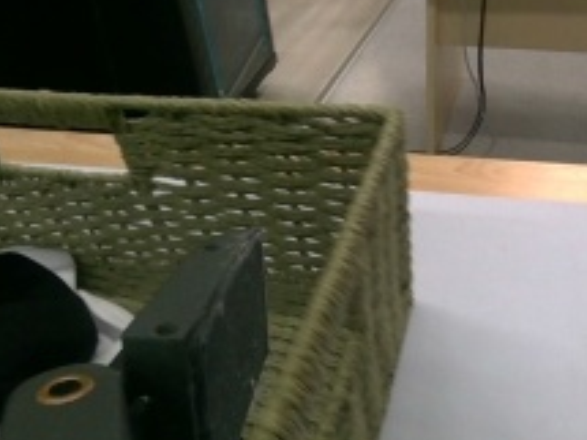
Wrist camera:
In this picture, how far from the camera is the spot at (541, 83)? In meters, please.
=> 1.965 m
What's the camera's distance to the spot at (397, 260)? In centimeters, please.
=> 26.8 cm
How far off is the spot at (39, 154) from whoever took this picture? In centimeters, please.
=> 57.6 cm
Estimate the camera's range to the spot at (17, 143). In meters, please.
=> 0.602 m
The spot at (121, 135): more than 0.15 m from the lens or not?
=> yes
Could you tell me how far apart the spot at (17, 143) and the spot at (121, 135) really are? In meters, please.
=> 0.337 m
